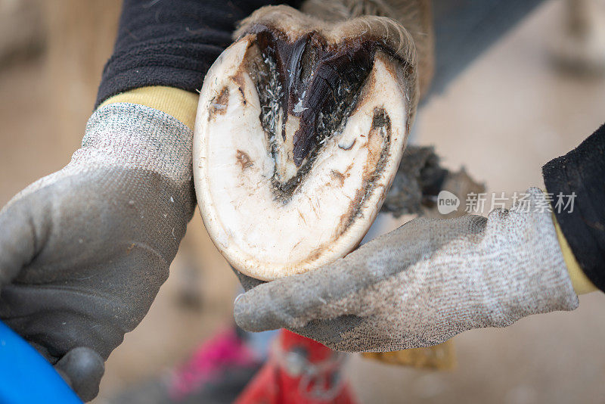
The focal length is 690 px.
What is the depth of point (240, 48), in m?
0.511
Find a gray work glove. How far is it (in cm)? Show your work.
Location: (422, 282)
Edges: (237, 321), (561, 255)
Size in pixels = √((561 − 237)² + (321 − 255)²) = 331 px
Real size ≈ 21.4 cm
Depth = focal length × real size ÷ size in pixels = 690 × 21.4 ÷ 331 = 44.6 cm
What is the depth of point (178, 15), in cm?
56.0
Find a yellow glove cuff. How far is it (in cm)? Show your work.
Location: (162, 101)
Edges: (105, 100), (197, 107)
Size in pixels = √((197 − 105)² + (107 − 100)²) = 92 px
Real size ≈ 7.0 cm
Depth = focal length × real size ÷ size in pixels = 690 × 7.0 ÷ 92 = 52.5 cm
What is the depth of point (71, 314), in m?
0.456
